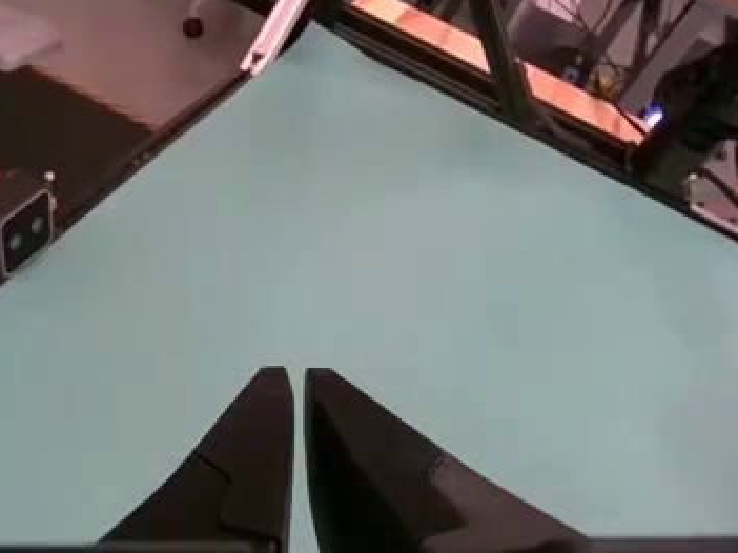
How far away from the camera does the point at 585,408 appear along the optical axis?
1.562 feet

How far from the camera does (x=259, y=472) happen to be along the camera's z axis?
0.069 m

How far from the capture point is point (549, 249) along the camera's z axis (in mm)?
584

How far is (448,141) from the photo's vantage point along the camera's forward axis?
641 millimetres

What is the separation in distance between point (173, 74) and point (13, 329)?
6.154ft

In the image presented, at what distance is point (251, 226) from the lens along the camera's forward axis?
0.474 metres

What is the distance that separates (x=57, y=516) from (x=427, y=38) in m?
0.620

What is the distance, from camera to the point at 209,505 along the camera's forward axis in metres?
0.061

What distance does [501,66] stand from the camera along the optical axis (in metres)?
0.669

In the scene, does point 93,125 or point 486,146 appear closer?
point 486,146

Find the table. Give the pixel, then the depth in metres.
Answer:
(209,251), 0.443 metres

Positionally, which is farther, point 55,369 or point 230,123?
point 230,123

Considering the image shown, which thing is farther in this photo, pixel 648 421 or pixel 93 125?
pixel 93 125

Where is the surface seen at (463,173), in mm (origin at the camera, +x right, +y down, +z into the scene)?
(78, -89, 614)

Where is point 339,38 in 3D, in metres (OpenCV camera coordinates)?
(-0.032, -0.241, 0.704)

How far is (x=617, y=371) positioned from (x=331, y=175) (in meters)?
0.251

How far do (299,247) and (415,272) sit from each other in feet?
0.283

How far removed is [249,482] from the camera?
0.067 m
